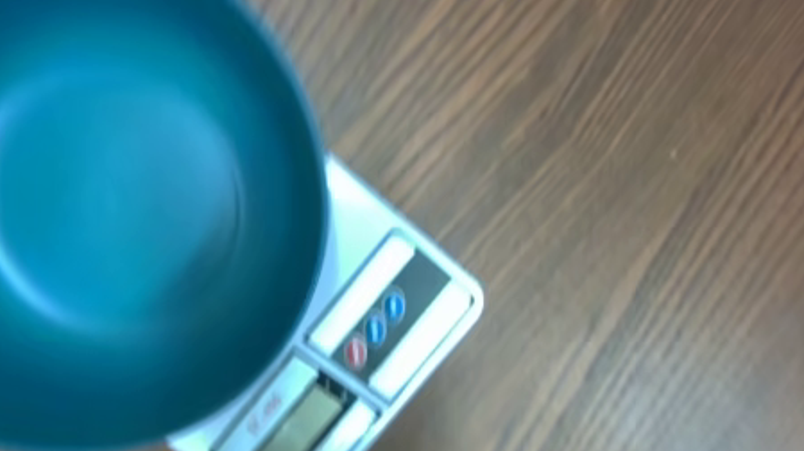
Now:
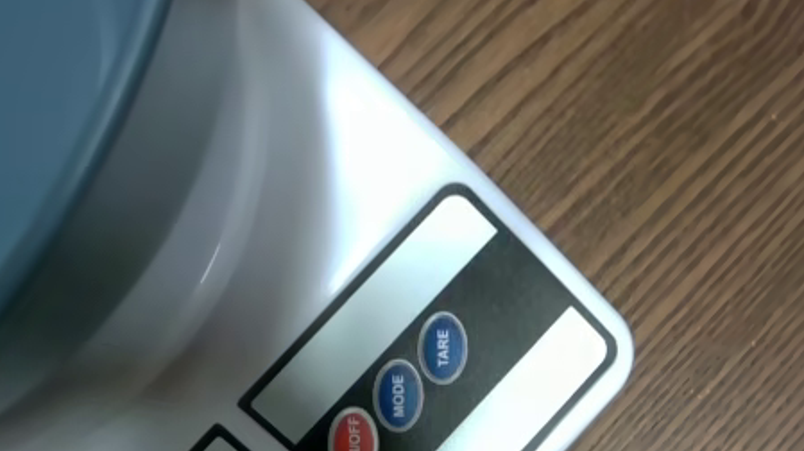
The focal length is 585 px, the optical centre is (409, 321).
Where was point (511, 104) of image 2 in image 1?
[421, 173]
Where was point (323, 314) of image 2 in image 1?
[337, 294]
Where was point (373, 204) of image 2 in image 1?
[356, 242]
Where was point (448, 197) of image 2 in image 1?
[392, 236]
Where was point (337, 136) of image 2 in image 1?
[337, 211]
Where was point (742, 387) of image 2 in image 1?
[541, 310]
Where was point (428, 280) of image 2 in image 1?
[385, 275]
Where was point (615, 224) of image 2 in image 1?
[476, 233]
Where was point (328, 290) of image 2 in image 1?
[339, 285]
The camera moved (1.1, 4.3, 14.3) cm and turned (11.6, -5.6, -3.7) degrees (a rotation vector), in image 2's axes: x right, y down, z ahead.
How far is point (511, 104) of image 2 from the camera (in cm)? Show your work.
Same point in image 1: (421, 173)
Lens distortion: small
Without the rotation = (421, 173) rotated by (-11.6, 5.6, 3.7) degrees = (483, 297)
Parallax in y = 297 - 104 = 193 px
Pixels from centre = 297 - 321 = -24 px
Depth = (focal length · move down - pixels from centre · move ahead) / parallax = (585 · 4.3 - (-24) · 14.3) / 193 = (2515.5 - (-343.2)) / 193 = 2858.7 / 193 = 14.8 cm
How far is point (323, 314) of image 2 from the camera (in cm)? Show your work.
Same point in image 1: (337, 294)
Lens distortion: small
Without the rotation = (337, 294) rotated by (-11.6, 5.6, 3.7) degrees = (392, 410)
Parallax in y = 410 - 314 = 96 px
Pixels from centre = 410 - 321 = 89 px
Depth = (focal length · move down - pixels from centre · move ahead) / parallax = (585 · 4.3 - 89 · 14.3) / 96 = (2515.5 - 1272.7) / 96 = 1242.8 / 96 = 12.9 cm
